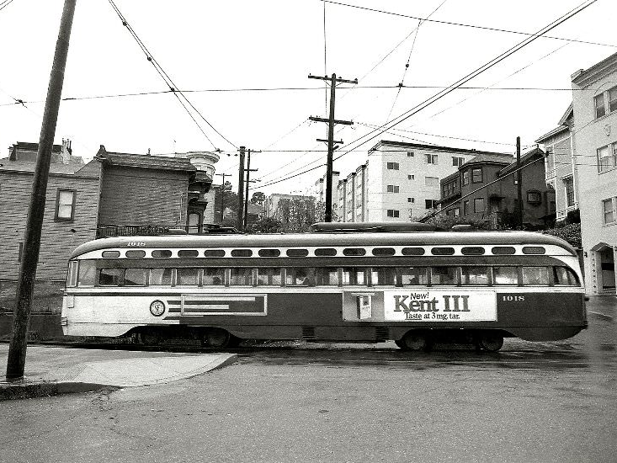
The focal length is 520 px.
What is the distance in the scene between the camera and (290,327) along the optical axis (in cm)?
1437

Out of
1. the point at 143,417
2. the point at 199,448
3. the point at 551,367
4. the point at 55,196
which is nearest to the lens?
the point at 199,448

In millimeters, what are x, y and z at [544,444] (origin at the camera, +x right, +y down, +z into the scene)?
(2314, 2088, 5196)

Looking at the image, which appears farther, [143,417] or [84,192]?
[84,192]

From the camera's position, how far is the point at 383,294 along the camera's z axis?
14.0 metres

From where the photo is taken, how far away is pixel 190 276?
14821 millimetres

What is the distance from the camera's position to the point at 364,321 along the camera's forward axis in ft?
46.0

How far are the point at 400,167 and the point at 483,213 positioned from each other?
13205mm

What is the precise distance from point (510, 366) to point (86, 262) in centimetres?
1168

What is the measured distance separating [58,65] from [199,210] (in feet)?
86.4

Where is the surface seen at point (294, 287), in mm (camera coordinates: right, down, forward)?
(-397, 1545, 14448)

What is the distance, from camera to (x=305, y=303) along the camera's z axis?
1435 centimetres

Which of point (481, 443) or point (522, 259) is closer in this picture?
point (481, 443)

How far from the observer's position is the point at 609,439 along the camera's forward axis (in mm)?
4826

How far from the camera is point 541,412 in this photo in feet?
21.3

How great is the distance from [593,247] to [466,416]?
392cm

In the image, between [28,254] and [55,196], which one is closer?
[28,254]

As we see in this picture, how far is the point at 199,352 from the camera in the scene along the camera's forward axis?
13.9m

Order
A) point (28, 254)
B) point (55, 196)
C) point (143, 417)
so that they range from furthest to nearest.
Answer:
point (55, 196)
point (28, 254)
point (143, 417)

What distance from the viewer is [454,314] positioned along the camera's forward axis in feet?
45.0

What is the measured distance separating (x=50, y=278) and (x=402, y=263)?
20592mm

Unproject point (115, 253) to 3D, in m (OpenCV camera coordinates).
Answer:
(-5.62, 0.65, 15.14)

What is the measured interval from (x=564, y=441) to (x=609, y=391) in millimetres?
2764
